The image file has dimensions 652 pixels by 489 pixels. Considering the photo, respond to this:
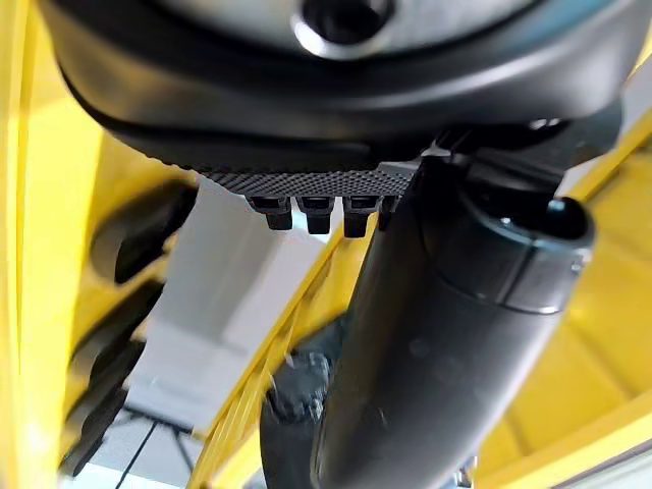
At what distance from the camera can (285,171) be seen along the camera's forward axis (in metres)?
0.07

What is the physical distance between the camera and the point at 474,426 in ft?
0.23

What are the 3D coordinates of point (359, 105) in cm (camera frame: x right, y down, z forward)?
(0.3, -2.3, 4.7)

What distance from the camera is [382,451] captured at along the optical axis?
8.3 cm

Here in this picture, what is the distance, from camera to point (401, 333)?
68mm

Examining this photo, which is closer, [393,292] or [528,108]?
[528,108]

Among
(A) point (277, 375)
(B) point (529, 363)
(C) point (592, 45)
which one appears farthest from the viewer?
(A) point (277, 375)

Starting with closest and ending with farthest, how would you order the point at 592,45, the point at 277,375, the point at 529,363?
the point at 592,45 → the point at 529,363 → the point at 277,375

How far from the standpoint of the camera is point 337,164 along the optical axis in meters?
0.06

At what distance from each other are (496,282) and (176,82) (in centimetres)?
6.2

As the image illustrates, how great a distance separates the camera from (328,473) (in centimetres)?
10.1

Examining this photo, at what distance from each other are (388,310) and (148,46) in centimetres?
6.2

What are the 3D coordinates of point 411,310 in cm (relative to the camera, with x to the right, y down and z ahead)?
(1.5, 1.1, 6.5)

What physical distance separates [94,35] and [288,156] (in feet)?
0.10

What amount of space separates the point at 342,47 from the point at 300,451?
0.661ft

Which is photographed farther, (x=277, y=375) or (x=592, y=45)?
(x=277, y=375)

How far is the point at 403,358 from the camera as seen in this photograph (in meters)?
0.07

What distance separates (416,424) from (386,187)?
0.197ft

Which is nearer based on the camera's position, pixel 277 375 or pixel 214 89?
pixel 214 89

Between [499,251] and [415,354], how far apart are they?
2.9 cm

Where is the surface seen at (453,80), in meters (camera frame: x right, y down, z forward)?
(0.016, -0.025, 0.043)

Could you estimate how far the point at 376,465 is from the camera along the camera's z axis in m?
0.09

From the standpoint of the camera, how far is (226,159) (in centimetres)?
6.2
